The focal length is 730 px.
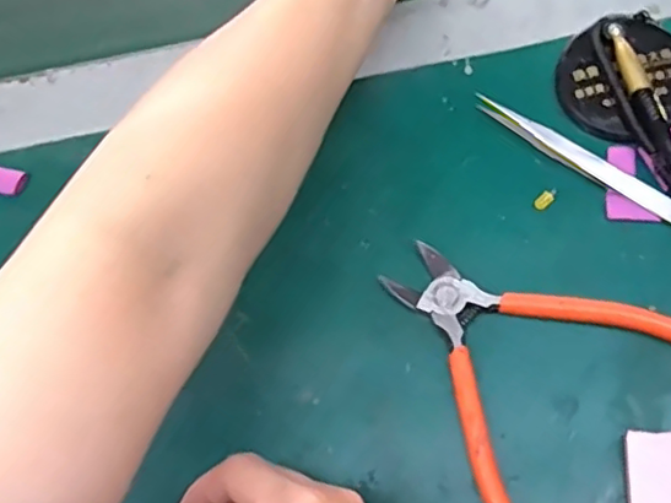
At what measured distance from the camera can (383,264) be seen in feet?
1.108

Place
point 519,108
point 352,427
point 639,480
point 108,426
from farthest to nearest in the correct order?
point 519,108 > point 352,427 > point 639,480 > point 108,426

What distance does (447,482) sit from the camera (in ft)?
0.979

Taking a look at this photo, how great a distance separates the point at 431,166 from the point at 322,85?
7.4 cm

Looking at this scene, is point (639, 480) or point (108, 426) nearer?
point (108, 426)

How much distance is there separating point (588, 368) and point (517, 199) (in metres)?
0.087

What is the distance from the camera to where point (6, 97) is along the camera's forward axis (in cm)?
41.8

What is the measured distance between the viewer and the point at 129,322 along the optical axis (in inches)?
9.77

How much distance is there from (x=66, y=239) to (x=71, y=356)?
3.8 centimetres

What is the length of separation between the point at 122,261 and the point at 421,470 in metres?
0.144

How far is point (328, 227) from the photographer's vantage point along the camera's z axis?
1.142 feet

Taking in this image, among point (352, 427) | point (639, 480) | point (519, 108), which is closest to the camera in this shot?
point (639, 480)

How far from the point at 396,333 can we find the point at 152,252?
0.118 m

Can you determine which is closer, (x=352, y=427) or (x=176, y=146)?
(x=176, y=146)

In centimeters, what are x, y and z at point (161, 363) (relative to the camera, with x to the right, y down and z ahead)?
(-5.5, 3.6, 25.4)

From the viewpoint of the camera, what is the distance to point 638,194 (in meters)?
0.332

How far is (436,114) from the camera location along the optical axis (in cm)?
36.7

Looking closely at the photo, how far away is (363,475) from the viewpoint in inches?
12.20

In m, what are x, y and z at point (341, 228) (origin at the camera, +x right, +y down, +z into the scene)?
(0.004, -0.011, 0.347)

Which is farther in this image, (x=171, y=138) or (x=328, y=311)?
(x=328, y=311)

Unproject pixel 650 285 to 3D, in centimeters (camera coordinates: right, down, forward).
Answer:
(14.4, 1.6, 31.9)

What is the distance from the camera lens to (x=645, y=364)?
0.995ft

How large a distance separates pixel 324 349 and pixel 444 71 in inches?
6.18
